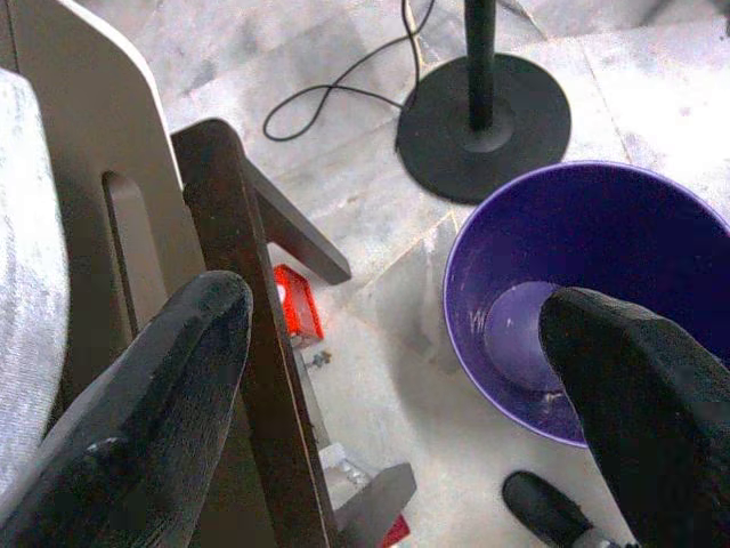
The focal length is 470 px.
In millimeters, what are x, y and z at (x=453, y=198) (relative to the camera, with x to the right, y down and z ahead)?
(138, -130, 779)

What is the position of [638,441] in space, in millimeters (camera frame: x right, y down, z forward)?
(41, 25, 71)

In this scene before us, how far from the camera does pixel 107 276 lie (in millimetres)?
187

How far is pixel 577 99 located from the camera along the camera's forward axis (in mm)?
789

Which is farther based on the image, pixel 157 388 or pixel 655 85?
pixel 655 85

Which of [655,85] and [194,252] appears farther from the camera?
[655,85]

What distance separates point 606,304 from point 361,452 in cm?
69.5

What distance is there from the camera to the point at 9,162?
145 millimetres

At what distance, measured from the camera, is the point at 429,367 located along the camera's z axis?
73.9 cm

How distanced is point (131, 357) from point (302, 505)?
0.893 ft

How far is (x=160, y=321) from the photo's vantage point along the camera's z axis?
75 millimetres

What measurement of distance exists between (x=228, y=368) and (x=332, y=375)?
69.3 cm

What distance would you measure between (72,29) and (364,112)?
0.650 m

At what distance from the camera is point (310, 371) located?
2.534ft

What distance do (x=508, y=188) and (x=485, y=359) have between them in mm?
284

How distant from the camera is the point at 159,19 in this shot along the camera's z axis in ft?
3.345

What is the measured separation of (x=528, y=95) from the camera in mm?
790

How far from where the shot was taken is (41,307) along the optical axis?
0.132 m

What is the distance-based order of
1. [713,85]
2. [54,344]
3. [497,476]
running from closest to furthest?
[54,344] < [497,476] < [713,85]

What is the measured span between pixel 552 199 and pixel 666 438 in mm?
483

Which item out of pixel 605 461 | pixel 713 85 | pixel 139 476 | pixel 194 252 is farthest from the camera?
pixel 713 85

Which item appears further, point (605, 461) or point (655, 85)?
point (655, 85)

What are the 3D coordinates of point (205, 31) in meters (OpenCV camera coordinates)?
(-0.352, -0.522, 0.987)
